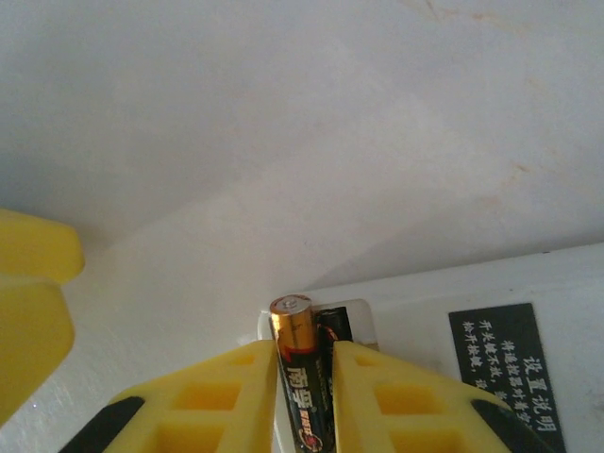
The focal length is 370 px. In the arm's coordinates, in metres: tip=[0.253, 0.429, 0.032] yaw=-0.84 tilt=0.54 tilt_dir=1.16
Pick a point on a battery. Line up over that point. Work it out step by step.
Battery: at (294, 343)
Going straight down, the gripper lands at: (305, 359)
Error right in the image ≈ -0.002 m
Error up in the image ≈ 0.006 m
Image right, in the arm's axes = (cos(yaw), sin(yaw)) = (cos(-0.84), sin(-0.84)) = (0.667, -0.745)
Image up, in the arm's axes = (-sin(yaw), cos(yaw)) = (0.745, 0.667)
Move = error right × image right + error up × image up = -0.002 × (0.667, -0.745) + 0.006 × (0.745, 0.667) = (0.003, 0.005) m
Goal = tip + move = (0.253, 0.429) + (0.003, 0.005) = (0.256, 0.434) m
Distance to move = √(0.003² + 0.005²) = 0.006 m
Lined up before moving (within 0.02 m)? 0.006 < 0.02, so yes
